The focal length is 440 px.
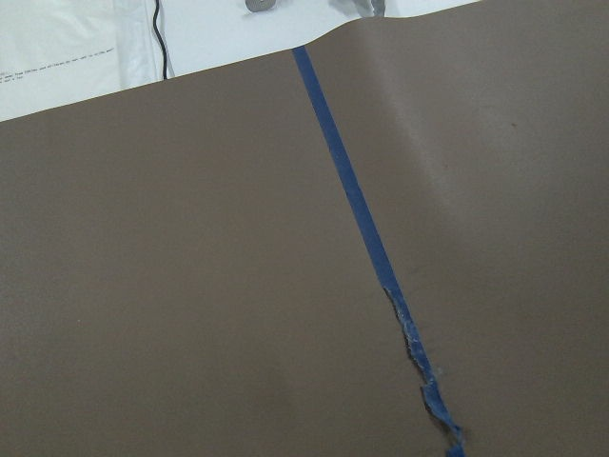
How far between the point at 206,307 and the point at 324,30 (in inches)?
14.15

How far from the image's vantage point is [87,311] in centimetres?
26.8

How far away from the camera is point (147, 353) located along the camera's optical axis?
25.6 cm

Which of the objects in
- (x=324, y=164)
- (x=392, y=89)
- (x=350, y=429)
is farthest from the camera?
(x=392, y=89)

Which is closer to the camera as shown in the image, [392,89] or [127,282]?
[127,282]

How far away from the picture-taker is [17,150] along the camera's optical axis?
0.317 metres

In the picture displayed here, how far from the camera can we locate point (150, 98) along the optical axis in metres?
0.330

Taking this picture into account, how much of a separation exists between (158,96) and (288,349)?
21.1 centimetres

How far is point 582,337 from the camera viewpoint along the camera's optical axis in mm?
245

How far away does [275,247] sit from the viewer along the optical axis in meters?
0.278

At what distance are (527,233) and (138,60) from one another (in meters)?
0.422

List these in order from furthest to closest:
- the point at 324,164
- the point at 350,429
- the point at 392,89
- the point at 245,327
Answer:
the point at 392,89
the point at 324,164
the point at 245,327
the point at 350,429

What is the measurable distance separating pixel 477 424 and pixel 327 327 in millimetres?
93

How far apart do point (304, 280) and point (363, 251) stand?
40 mm

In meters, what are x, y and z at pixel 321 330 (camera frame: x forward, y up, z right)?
(0.255, -0.057, 0.009)

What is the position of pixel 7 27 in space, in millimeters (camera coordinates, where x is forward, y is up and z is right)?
(500, 232, -339)

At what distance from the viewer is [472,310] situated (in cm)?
25.5

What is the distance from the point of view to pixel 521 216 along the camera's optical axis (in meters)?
0.276

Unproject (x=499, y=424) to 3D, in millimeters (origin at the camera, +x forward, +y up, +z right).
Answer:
(230, -101, 101)

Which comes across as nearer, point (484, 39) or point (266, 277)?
point (266, 277)

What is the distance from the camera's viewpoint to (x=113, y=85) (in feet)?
1.528

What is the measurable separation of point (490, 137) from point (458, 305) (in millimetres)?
121

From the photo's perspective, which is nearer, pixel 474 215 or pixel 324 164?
pixel 474 215
